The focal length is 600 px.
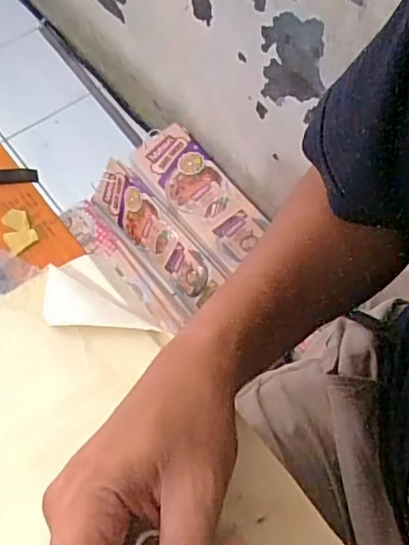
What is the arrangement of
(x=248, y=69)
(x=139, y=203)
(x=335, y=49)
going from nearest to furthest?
(x=335, y=49), (x=248, y=69), (x=139, y=203)

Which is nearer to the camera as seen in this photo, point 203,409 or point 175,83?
point 203,409

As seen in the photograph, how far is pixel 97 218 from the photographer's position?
135.4cm

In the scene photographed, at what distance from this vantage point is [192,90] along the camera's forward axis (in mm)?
1175

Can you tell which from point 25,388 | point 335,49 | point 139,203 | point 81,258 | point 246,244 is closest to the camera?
point 25,388

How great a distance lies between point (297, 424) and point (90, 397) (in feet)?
0.723

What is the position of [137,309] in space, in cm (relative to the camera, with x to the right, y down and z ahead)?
(-4.2, 2.3, 37.7)

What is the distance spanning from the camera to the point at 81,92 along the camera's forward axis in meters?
1.582

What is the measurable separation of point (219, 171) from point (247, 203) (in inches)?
3.96

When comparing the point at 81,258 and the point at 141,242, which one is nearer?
the point at 81,258

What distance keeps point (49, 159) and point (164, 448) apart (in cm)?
149.9

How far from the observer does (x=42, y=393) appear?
35.0 cm

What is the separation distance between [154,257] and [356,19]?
2.409 ft

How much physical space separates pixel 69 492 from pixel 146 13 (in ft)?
3.612

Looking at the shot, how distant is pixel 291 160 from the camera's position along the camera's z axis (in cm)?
100.6

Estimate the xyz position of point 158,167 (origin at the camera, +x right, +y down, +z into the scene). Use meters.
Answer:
(-0.099, -0.229, 1.299)

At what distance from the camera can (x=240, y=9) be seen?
2.855 feet

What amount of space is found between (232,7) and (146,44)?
1.360 ft

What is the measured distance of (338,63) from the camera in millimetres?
756

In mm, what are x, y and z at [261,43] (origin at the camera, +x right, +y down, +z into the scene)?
(83, -336, 871)

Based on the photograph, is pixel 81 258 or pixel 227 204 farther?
pixel 227 204

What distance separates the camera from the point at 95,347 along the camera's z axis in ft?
1.177

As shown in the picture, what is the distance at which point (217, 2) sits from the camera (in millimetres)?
916
